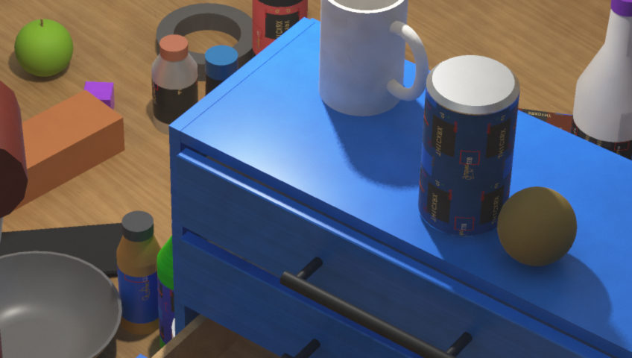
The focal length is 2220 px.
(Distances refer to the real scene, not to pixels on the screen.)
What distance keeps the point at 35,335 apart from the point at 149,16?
1.749ft

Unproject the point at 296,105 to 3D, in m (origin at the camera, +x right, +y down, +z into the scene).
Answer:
(-0.015, -0.057, 1.729)

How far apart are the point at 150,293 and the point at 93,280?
6.8cm

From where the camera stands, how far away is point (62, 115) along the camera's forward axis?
2343 mm

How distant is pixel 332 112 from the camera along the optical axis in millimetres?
1723

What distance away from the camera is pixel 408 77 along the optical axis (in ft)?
5.773

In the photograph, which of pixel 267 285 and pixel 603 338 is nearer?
pixel 603 338

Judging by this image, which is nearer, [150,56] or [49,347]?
[49,347]

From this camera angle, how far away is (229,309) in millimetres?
1767

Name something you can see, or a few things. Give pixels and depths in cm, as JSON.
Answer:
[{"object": "bottle", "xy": [173, 82], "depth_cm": 234.5}]

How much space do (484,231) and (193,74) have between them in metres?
0.797

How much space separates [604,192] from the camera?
5.440 ft

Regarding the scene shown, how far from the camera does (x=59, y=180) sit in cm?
232.0

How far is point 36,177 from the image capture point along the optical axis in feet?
7.521

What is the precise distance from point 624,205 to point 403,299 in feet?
0.589

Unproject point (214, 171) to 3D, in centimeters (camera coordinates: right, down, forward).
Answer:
(-7.7, -0.6, 168.7)

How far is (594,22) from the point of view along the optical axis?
8.413 ft

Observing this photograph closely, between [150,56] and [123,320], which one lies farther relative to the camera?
[150,56]
